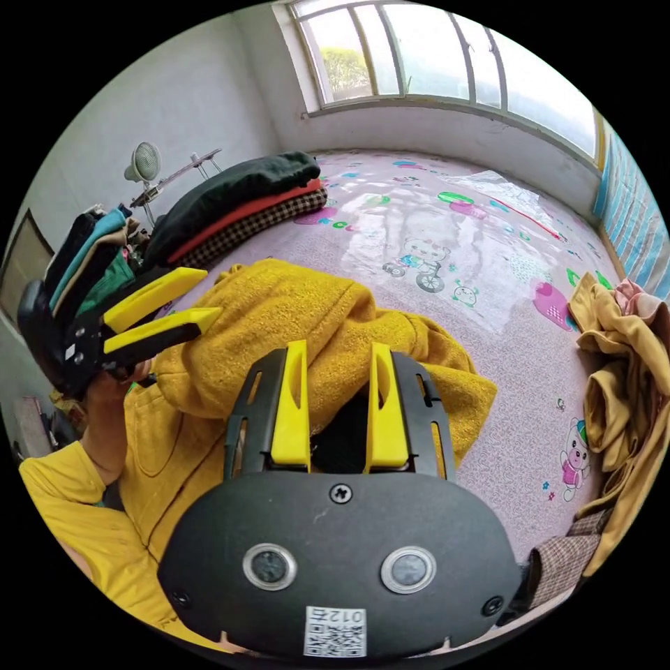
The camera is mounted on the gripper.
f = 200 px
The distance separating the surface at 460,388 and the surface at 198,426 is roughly three hundred sixty-two millimetres.
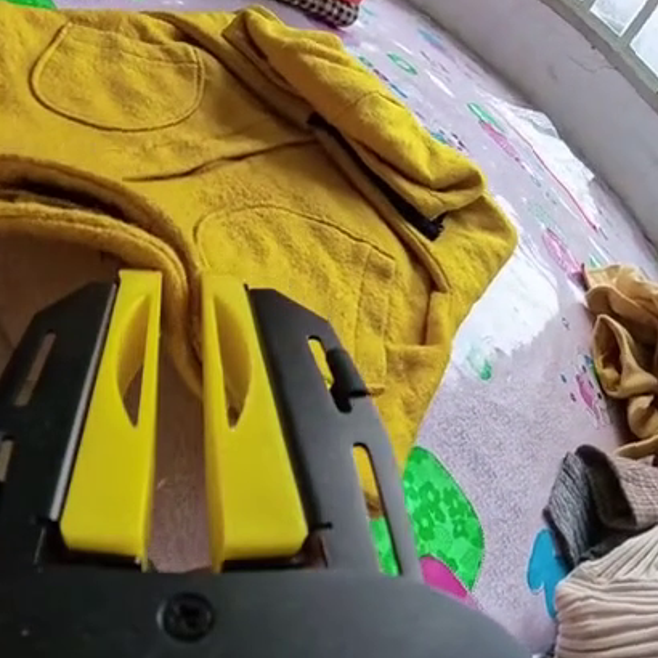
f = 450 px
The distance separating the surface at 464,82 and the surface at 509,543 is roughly one thousand three hundred four millimetres.
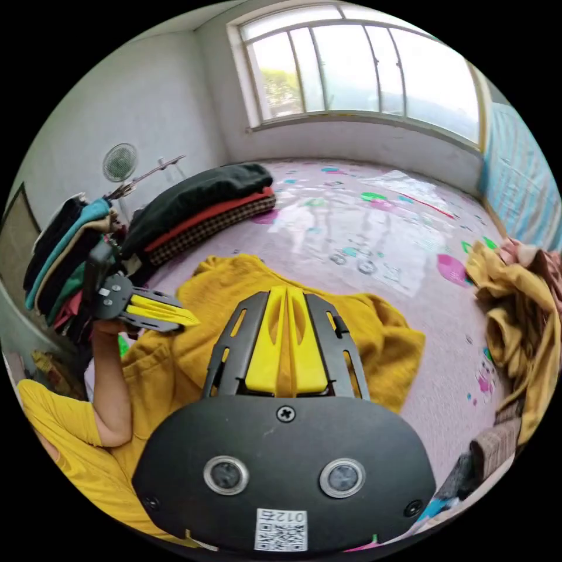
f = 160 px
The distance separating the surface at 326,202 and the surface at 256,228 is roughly three hundred twenty-two millimetres.
